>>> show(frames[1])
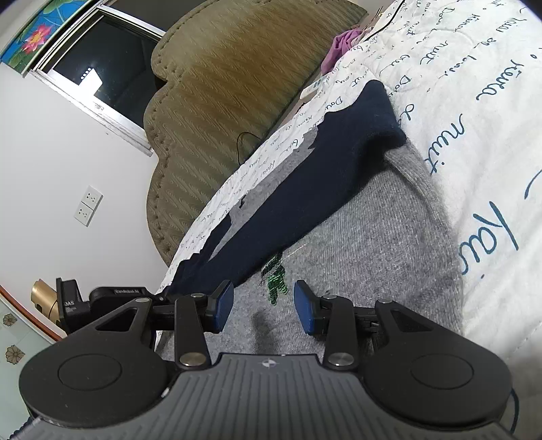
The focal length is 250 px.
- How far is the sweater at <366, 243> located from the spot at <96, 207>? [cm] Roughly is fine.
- 120 cm
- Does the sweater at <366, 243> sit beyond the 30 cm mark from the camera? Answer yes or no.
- no
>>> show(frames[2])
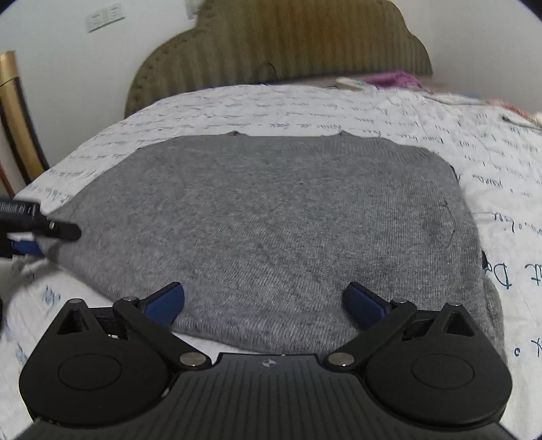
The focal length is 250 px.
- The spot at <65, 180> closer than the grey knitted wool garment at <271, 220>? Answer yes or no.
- no
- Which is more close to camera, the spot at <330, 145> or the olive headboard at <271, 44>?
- the spot at <330, 145>
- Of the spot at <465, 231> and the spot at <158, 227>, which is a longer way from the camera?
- the spot at <158, 227>
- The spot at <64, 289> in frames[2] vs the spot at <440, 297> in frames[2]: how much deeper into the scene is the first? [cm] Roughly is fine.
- 5 cm
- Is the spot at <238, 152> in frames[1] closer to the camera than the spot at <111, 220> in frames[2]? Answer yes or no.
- no
